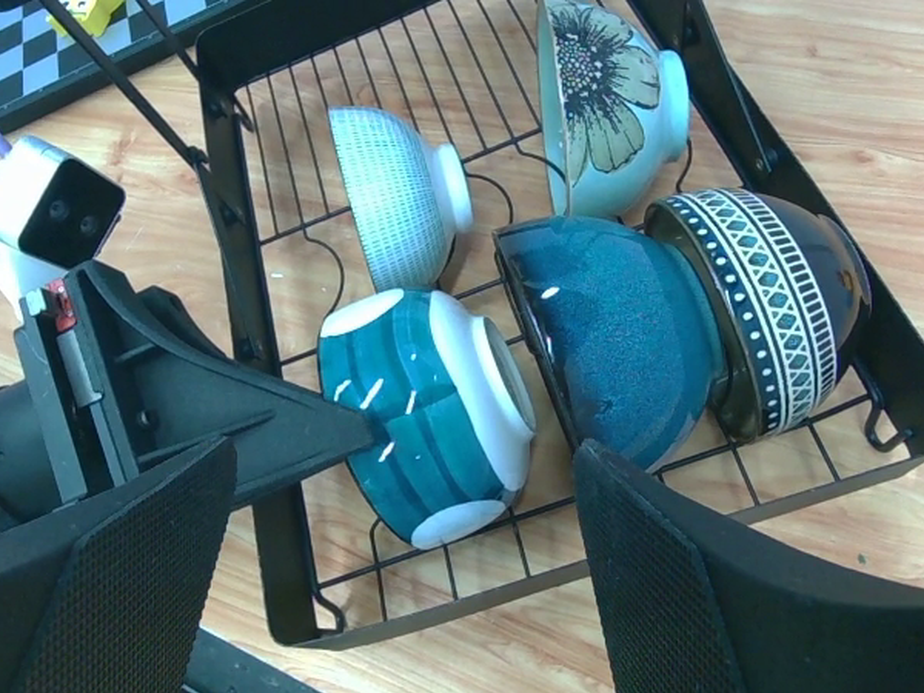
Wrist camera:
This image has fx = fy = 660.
Please check if the dark blue bowl at pixel [604, 288]'s width goes beyond 9.2cm.
Answer:
no
Find the distance between the dark blue bowl at pixel [604, 288] and the camera. (in centimeters) A rough figure will do. Tell me briefly.
Answer:
Maybe 24cm.
Whats the length of the dark blue bowl at pixel [604, 288]
(in centimeters) A rough figure will do. Tell me briefly.
Answer:
10cm or so.
Straight-line distance, the black patterned bowl at pixel [776, 257] to the dark blue bowl at pixel [604, 288], in centimeters? A rough figure will do. Tell me briefly.
Answer:
Estimated: 6cm.
